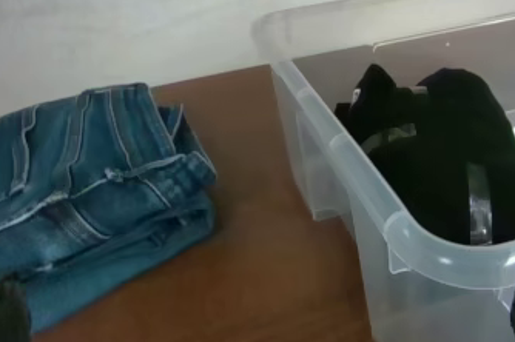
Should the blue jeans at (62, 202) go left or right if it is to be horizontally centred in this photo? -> Right
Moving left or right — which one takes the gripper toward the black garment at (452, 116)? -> Right
